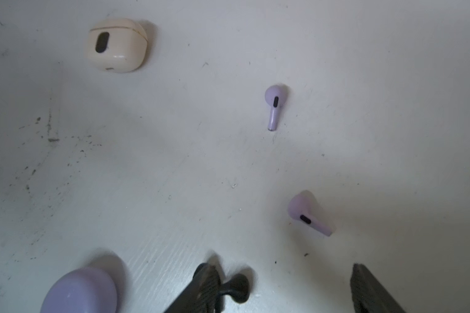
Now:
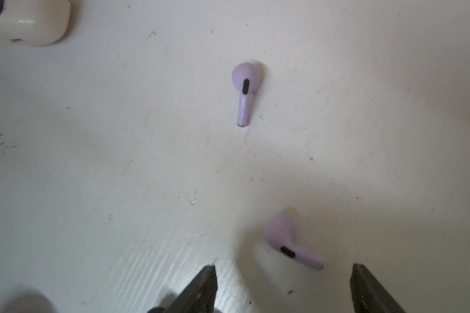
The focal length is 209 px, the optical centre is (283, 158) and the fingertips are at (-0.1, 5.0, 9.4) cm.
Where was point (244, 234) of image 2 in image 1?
[271, 210]
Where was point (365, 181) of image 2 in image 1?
[364, 172]
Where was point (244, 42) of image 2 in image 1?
[273, 70]
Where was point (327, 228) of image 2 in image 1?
[335, 205]
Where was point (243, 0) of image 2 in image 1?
[273, 40]
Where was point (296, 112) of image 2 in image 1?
[311, 120]
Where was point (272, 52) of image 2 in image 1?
[294, 77]
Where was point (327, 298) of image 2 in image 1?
[334, 259]
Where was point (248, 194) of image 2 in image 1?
[275, 180]
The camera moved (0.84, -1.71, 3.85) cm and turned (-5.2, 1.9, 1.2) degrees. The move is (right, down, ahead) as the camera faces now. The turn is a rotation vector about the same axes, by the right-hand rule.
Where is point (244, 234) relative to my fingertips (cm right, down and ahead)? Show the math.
Match in image 1: (271, 210)
Lens distortion: small
With the camera's turn undone = (271, 210) rotated by (5.2, -1.9, -1.2) degrees = (265, 191)
Disparity in y = 191 - 234 = -43 px
Pixels from centre = 191 - 158 = 33 px
Depth = (focal length * move down - pixels from centre * move ahead) / disparity = (209 * (-1.71) - 33 * 3.85) / (-43) = (-357.39 - 127.05) / (-43) = -484.44 / (-43) = 11.3 cm
Right of the camera: about -2.1 cm
Down from the camera: about 3.9 cm
From the fingertips = (right, down, depth) - fingertips = (-2.1, 3.9, 11.3) - (-0.1, 5.0, 9.4) = (-2.0, -1.1, 1.9) cm
If I closed now, would that point be between the fingertips? no
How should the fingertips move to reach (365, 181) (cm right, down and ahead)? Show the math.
Match in image 1: (364, 172)
Lens distortion: small
With the camera's turn undone = (364, 172) rotated by (5.2, -1.9, -1.2) degrees = (356, 151)
Disparity in y = 151 - 181 = -30 px
Pixels from centre = 151 - 158 = -7 px
Depth = (focal length * move down - pixels from centre * move ahead) / disparity = (209 * (-1.71) - (-7) * 3.85) / (-30) = (-357.39 - (-26.95)) / (-30) = -330.44 / (-30) = 11.0 cm
Right of the camera = (x - centre x) * depth / focal length = (365 - 283) * 11.0 / 209 = 4.3 cm
Down from the camera = (y - centre y) * depth / focal length = (181 - 158) * 11.0 / 209 = 1.2 cm
From the fingertips = (right, down, depth) - fingertips = (4.3, 1.2, 11.0) - (-0.1, 5.0, 9.4) = (4.4, -3.8, 1.6) cm
If I closed now, would that point be between the fingertips? no
